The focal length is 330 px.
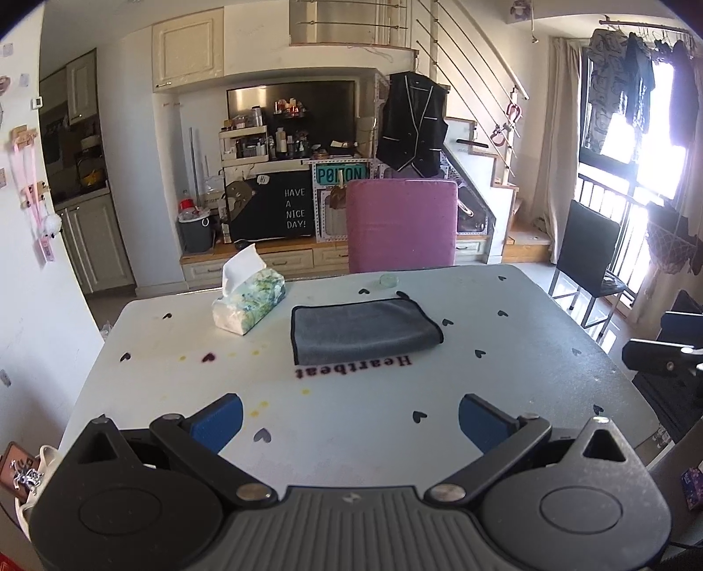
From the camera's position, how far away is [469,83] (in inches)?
68.23

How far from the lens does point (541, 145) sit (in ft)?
8.070

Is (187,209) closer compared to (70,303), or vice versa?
(70,303)

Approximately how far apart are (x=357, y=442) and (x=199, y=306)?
549 mm

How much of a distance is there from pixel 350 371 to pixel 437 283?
1.333 feet

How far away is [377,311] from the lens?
0.756 meters

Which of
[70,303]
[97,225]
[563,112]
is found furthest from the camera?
[563,112]

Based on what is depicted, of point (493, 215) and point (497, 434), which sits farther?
point (493, 215)

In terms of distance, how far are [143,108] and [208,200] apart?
97.3 centimetres

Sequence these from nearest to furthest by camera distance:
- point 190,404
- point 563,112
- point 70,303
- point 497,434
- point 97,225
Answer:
point 497,434
point 190,404
point 70,303
point 97,225
point 563,112

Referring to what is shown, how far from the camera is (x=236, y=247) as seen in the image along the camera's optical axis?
2257 millimetres

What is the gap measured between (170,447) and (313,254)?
2337 millimetres

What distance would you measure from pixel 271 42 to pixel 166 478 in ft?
7.238

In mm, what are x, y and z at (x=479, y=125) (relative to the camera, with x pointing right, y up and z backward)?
(942, 1411, -1939)

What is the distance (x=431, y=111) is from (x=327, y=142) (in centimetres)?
85.0

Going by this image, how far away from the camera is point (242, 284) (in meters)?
0.701

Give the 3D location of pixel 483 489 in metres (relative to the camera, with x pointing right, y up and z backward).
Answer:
(0.030, -0.038, -0.062)

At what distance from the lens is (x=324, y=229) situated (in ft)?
7.454

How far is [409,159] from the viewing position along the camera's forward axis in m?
1.975

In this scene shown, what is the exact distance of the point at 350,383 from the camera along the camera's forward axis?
0.585m

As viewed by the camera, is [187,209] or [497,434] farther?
[187,209]

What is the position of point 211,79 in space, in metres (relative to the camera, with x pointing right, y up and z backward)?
(-0.859, 1.492, -1.490)

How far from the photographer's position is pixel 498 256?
2.633 metres
